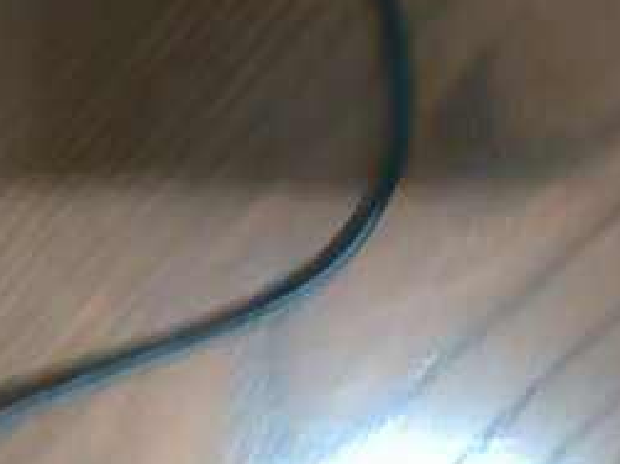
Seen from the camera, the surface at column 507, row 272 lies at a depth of 21.5 cm.
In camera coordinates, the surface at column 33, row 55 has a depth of 21.8 cm.
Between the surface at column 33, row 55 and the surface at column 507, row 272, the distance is 14.2 cm.
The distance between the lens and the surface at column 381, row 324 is 21.6 cm.
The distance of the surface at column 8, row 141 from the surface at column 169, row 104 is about 4.6 cm.
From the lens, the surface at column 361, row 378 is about 21.7 cm away.
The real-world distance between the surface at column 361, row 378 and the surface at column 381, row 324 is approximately 1.6 cm.
